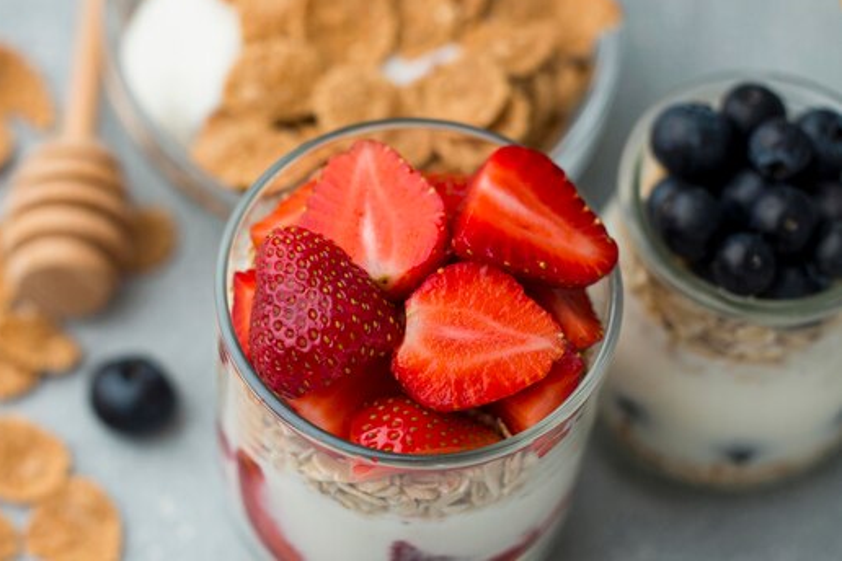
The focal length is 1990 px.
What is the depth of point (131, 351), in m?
0.457
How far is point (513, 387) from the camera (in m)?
0.337
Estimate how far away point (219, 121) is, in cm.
45.0
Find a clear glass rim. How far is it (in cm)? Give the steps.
Location: (385, 455)
Opposite edges: (226, 227), (565, 419)
Size in the image = √((565 - 226)² + (419 - 227)²) = 390 px
Actual size ≈ 6.6 cm
Depth = focal length × actual size / size in the image = 1990 × 6.6 / 390 = 33.7 cm
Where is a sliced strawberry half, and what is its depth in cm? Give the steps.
Location: (315, 315)
Opposite edges: (281, 229), (340, 377)
Size in the image = √((340 - 281)² + (377 - 229)²) = 159 px
Actual size ≈ 2.7 cm
Depth = focal length × actual size / size in the image = 1990 × 2.7 / 159 = 33.8 cm
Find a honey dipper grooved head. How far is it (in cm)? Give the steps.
Location: (67, 229)
Opposite edges: (5, 224), (129, 237)
Size in the image = √((129 - 5)² + (237 - 224)²) = 125 px
Actual size ≈ 2.8 cm
Depth = focal length × actual size / size in the image = 1990 × 2.8 / 125 = 44.6 cm
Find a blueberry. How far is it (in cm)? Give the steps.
Location: (692, 141)
Opposite edges: (655, 121), (728, 162)
Size in the image = √((728 - 655)² + (162 - 121)²) = 84 px
Actual size ≈ 1.6 cm
Depth = focal length × actual size / size in the image = 1990 × 1.6 / 84 = 37.9 cm
